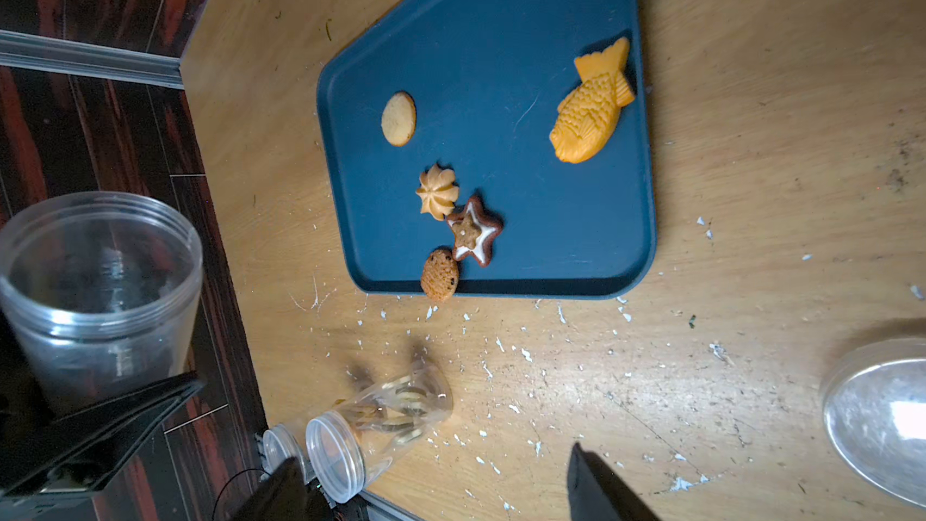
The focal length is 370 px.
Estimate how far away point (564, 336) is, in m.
0.261
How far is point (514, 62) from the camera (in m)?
0.245
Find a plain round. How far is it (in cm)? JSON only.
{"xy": [398, 119], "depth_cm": 31.9}
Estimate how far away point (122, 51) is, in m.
0.667
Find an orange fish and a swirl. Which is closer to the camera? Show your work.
Orange fish: at (590, 105), depth: about 20.5 cm
Swirl: at (436, 192), depth: about 29.8 cm
Compare the depths: 20.5 < 29.8
Answer: orange fish
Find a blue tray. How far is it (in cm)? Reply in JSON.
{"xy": [526, 28], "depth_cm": 23.5}
